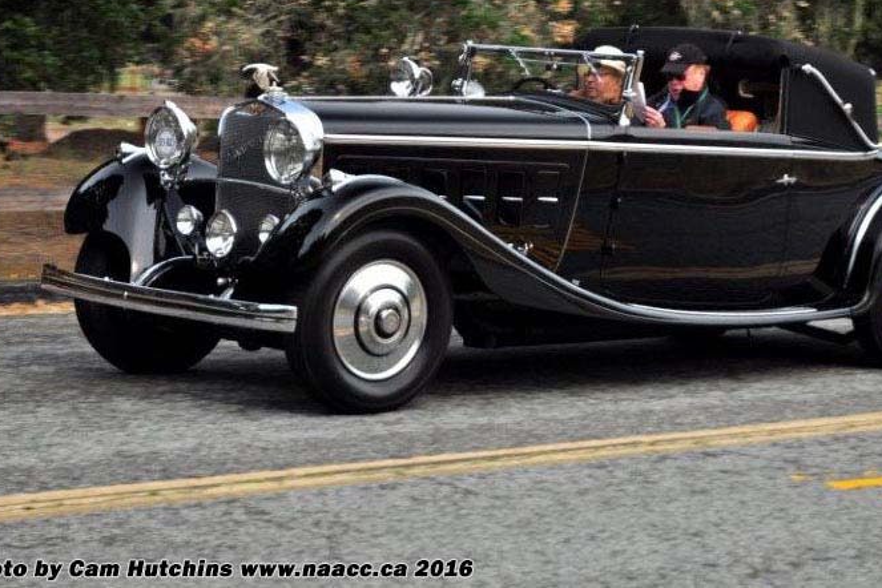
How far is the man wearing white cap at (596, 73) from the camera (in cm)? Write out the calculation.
Edge pixels: (604, 44), (604, 104)
Real span ≈ 27.7 cm
Span in pixels = 104 − 44 = 60 px
Focal length ≈ 3270 px
Distance from the camera = focal length × real span / span in pixels = 3270 × 27.7 / 60 = 1509.7 cm
